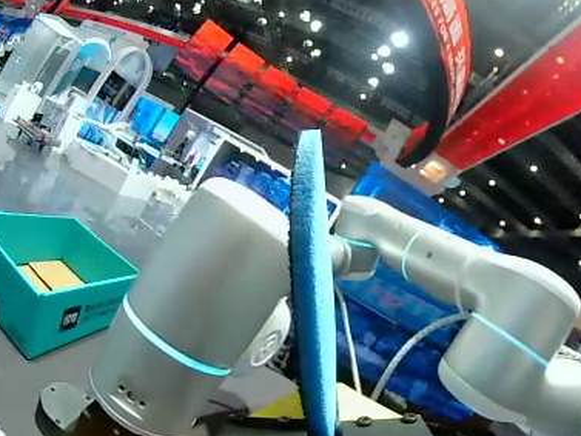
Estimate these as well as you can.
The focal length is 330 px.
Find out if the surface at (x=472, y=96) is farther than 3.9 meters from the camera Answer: Yep
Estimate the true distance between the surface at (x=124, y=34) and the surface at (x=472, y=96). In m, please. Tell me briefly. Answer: About 6.53 meters.
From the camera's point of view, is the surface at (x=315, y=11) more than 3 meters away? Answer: Yep
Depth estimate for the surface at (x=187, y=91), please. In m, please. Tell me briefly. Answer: Close to 6.95 meters.
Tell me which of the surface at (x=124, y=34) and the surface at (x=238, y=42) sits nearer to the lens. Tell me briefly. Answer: The surface at (x=124, y=34), it seems.
